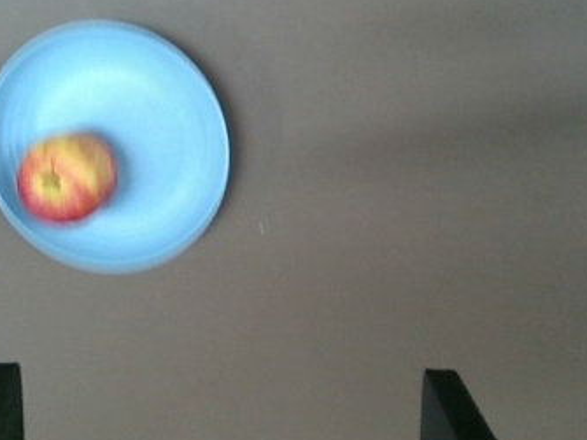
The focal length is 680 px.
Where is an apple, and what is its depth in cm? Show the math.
Pixel: (69, 174)
Edge pixels: (18, 177), (116, 177)
Apparent span = 116 − 18 = 98 px
True span ≈ 7.3 cm
Distance = focal length × true span / apparent span = 680 × 7.3 / 98 = 50.7 cm
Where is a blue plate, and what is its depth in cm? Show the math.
Pixel: (107, 78)
Edge pixels: (105, 21), (105, 270)
Apparent span = 270 − 21 = 249 px
True span ≈ 20.5 cm
Distance = focal length × true span / apparent span = 680 × 20.5 / 249 = 56.0 cm
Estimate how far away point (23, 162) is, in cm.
51.4
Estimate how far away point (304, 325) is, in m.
0.593
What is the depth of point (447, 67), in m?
0.537
